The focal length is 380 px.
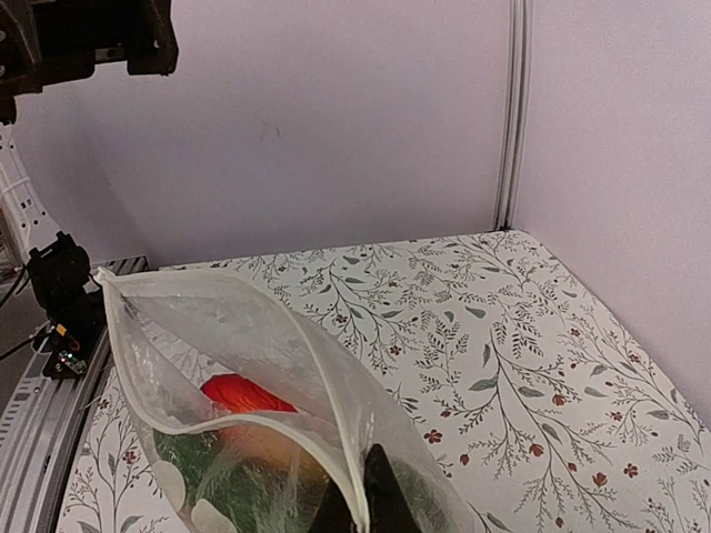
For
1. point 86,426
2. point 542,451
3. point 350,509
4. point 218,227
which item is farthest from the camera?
point 218,227

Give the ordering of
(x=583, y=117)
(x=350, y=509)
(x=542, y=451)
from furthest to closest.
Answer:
(x=583, y=117) > (x=542, y=451) > (x=350, y=509)

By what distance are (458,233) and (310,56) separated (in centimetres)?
45.1

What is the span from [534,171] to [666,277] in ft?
1.096

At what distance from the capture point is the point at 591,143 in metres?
0.479

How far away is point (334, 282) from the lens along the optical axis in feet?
1.879

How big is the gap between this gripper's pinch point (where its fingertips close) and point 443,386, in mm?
324

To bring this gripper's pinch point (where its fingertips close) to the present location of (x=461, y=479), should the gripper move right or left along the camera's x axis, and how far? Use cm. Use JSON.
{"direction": "right", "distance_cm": 9.3}

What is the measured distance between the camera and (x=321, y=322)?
0.495 metres

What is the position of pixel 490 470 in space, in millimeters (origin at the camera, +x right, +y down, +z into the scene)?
(123, 191, 301)

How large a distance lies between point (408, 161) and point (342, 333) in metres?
0.352

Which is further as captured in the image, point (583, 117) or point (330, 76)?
point (330, 76)

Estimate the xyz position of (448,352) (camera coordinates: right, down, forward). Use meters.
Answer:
(0.109, 0.106, 0.439)

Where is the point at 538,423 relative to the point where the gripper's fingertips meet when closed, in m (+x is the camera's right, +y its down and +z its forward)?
(0.186, 0.113, 0.245)

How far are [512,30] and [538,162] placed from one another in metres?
0.252

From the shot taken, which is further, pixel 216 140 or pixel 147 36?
pixel 216 140

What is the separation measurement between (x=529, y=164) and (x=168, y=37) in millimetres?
657

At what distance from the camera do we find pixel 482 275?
0.574 m

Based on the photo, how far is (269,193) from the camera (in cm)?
65.0

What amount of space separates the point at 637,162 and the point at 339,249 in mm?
494

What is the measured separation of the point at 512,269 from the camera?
1.923 ft

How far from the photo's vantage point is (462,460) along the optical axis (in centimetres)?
31.4

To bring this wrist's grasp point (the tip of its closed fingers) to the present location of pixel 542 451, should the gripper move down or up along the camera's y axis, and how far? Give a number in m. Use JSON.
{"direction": "down", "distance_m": 0.131}

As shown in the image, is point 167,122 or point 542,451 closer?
point 542,451

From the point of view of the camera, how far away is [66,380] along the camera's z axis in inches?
15.26

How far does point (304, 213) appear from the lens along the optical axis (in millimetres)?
682

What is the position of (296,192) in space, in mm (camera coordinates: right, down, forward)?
(-109, -127, 659)
